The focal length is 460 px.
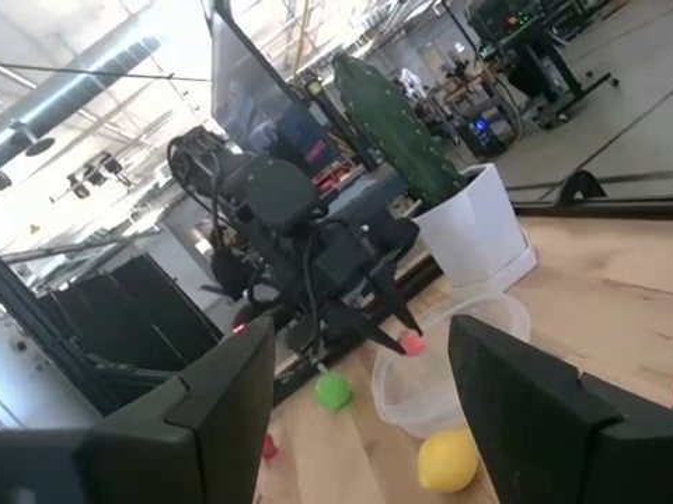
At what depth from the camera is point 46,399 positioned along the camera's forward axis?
3.735m

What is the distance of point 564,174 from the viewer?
345.4 centimetres

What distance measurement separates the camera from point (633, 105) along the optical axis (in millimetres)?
3747

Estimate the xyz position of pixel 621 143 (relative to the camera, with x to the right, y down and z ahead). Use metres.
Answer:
(2.039, -0.778, 3.296)

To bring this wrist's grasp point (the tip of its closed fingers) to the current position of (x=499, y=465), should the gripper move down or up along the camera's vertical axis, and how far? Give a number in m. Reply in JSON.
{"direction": "down", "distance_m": 0.020}

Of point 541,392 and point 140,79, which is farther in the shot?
point 140,79

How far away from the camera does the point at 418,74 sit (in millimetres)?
5099

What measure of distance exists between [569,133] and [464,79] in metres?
1.418

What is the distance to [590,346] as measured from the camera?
40.3 centimetres

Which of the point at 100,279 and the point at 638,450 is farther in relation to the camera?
the point at 100,279

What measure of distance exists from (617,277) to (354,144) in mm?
1387

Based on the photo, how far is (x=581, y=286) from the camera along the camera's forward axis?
49.0 cm

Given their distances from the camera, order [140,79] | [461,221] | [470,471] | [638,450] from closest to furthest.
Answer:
[638,450] → [470,471] → [461,221] → [140,79]

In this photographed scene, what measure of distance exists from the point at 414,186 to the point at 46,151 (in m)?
4.679

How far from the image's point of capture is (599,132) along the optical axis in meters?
3.751

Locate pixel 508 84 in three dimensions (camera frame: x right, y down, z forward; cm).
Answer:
(190.1, -185.9, 508.7)

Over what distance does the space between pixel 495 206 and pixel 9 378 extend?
439.0cm

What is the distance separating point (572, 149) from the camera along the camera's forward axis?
3822 mm

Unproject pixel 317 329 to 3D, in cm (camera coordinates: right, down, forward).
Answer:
(-1.9, 7.7, 44.8)

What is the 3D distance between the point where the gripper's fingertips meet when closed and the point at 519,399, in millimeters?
41

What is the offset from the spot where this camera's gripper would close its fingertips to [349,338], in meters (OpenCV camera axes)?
(0.015, 0.126, 0.656)

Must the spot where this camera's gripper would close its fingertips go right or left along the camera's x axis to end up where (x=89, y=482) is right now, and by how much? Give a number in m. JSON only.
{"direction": "left", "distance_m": 0.027}

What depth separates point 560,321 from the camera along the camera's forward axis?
46.3 centimetres

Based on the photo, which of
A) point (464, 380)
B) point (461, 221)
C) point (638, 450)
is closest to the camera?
point (638, 450)

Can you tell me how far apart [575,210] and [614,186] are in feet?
8.492

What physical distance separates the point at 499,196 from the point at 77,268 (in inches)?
203.91
